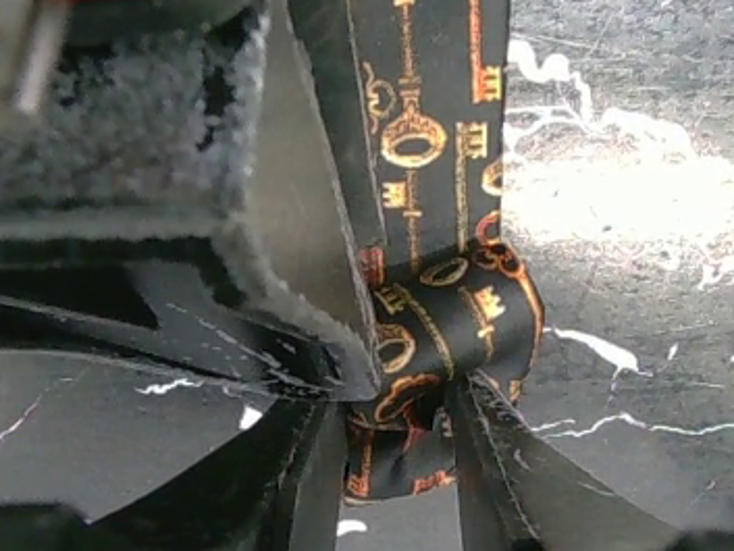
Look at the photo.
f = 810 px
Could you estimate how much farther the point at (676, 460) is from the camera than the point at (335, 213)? Approx. 99mm
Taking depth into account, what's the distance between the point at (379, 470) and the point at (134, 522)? Approx. 79mm
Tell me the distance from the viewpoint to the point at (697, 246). Approx. 154mm
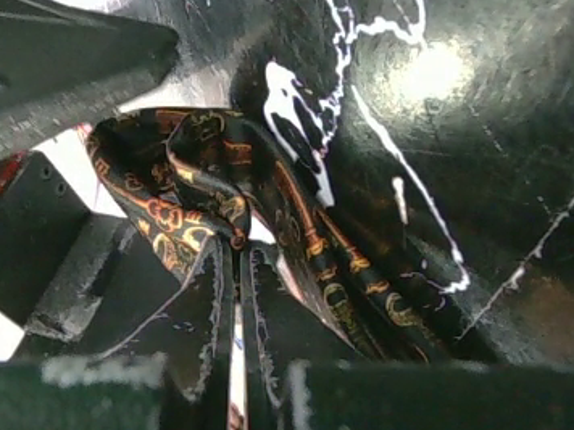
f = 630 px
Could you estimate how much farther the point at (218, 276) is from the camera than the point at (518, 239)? Approx. 25mm
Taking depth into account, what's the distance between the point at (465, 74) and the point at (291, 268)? Approx. 83mm
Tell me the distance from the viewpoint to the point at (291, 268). Approx. 152mm
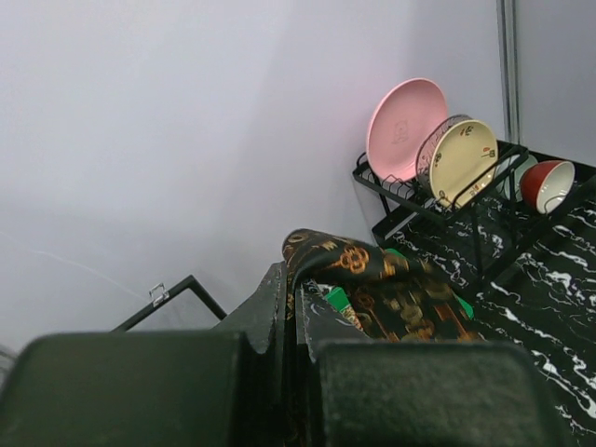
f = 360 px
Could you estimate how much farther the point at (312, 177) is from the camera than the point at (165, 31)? Approx. 225mm
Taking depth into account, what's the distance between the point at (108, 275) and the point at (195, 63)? Approx. 384mm
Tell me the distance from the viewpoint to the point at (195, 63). Approx. 556mm
